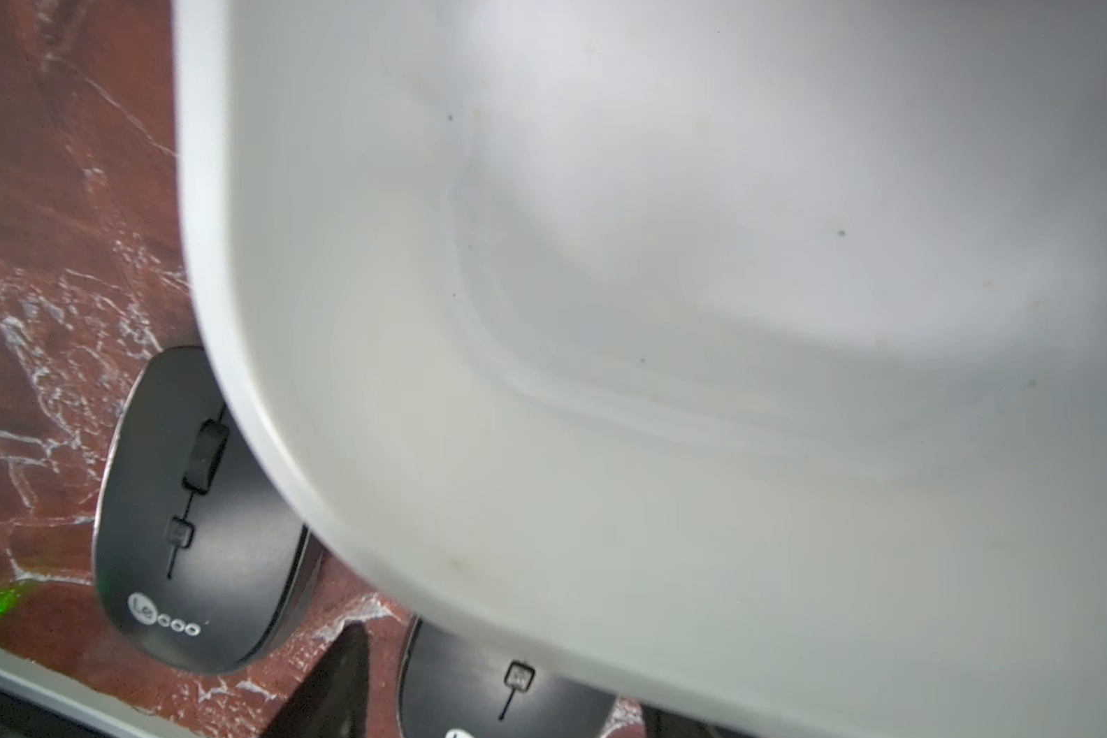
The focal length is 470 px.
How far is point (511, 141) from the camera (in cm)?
10.4
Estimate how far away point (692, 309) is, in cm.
11.0
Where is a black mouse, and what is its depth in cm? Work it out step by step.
Pixel: (207, 555)
Endpoints: (119, 423), (259, 655)
Apparent size = √((259 − 119)² + (655 − 423)²) = 271 px
Physical size ≈ 6.8 cm
Depth = focal length × physical size / apparent size = 470 × 6.8 / 271 = 11.8 cm
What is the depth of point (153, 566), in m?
0.120
